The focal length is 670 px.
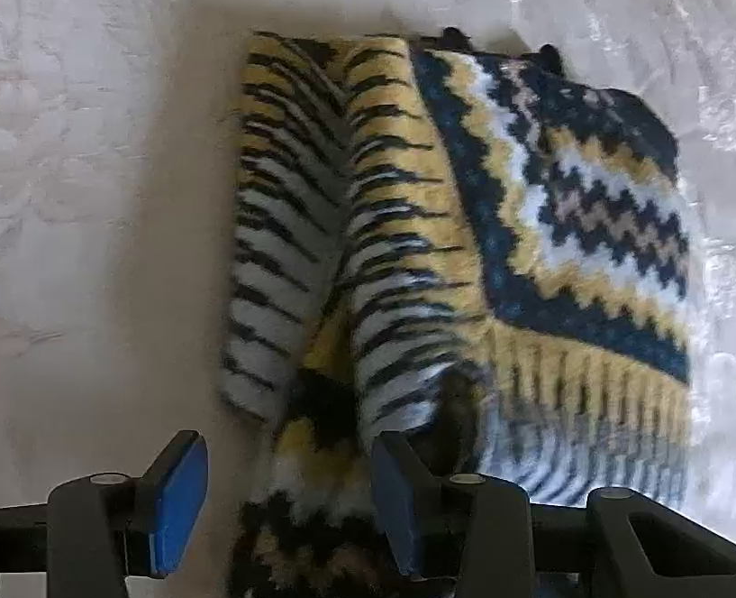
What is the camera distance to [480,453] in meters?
0.203

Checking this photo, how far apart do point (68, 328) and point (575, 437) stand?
18.0cm

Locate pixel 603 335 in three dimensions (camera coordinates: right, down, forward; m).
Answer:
(0.096, 0.015, 0.262)

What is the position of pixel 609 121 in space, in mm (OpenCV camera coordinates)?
(121, -87, 312)

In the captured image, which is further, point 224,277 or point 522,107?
point 522,107

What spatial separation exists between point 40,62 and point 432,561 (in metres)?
0.204

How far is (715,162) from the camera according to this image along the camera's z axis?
432 mm

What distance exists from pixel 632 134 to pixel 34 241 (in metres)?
0.279

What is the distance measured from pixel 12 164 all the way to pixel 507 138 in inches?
7.38

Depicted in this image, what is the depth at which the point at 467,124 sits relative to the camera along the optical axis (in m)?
0.254

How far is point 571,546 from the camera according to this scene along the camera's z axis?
0.093 meters

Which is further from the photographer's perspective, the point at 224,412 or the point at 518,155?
the point at 518,155

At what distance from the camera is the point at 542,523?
9.6 centimetres

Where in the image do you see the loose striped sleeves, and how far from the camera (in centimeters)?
(324,197), 23.8 centimeters

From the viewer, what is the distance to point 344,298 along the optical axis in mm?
225

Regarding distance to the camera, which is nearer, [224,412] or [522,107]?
[224,412]

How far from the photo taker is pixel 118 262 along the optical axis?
0.209 meters

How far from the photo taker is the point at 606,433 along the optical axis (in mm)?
248
